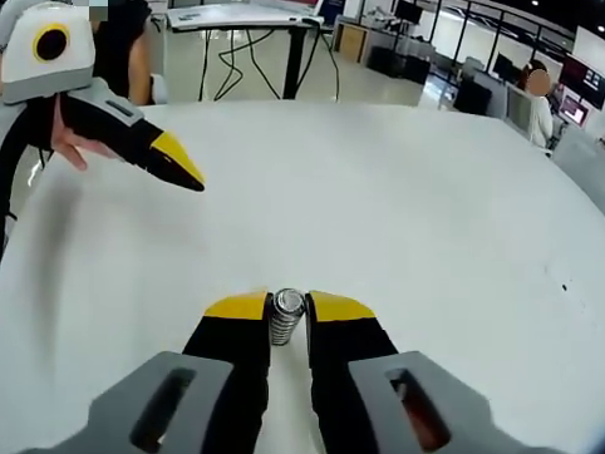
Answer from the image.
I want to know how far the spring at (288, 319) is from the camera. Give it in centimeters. 12.6 cm
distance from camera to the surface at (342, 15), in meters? 3.979 m
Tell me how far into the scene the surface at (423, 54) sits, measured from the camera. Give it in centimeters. 372.1 cm
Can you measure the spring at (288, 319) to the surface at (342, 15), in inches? 224.9 in
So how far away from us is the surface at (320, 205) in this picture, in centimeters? 25.9 cm
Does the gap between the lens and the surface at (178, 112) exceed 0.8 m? no
